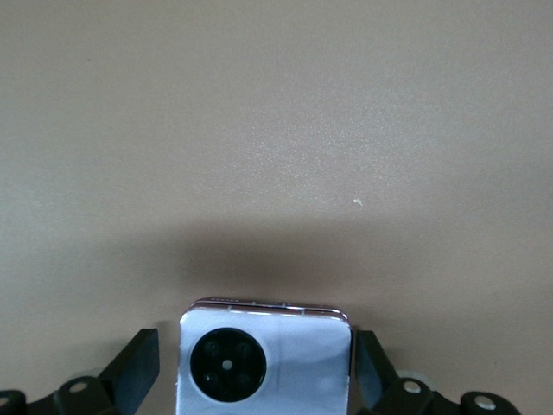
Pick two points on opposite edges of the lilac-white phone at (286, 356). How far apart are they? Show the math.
True size ≈ 7.2 cm
Edge pixels: (180, 356), (350, 356)
Size in the image = 350 - 180 = 170 px
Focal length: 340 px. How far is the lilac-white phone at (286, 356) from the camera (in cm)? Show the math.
Distance from the camera = focal length × true size / size in the image = 340 × 7.2 / 170 = 14.4 cm
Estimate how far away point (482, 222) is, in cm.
15.1
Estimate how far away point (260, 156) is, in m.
0.153
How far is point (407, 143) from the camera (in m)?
0.151
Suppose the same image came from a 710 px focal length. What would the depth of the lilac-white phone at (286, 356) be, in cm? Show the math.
Distance from the camera = focal length × true size / size in the image = 710 × 7.2 / 170 = 30.1 cm
